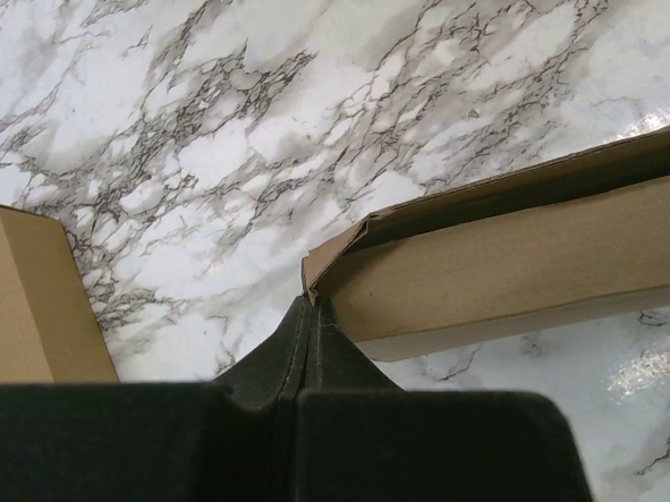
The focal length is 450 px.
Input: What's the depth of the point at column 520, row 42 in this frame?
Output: 10.6 inches.
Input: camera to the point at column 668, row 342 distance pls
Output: 9.0 inches.
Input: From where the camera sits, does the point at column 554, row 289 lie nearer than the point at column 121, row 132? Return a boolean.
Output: True
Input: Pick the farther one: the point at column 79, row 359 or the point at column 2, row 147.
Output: The point at column 2, row 147.
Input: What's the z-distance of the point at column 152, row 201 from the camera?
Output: 13.1 inches.
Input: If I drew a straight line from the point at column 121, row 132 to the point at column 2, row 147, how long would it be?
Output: 5.1 inches.
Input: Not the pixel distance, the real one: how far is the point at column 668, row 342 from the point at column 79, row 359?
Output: 14.0 inches.
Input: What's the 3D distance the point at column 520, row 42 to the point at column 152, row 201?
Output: 10.8 inches.
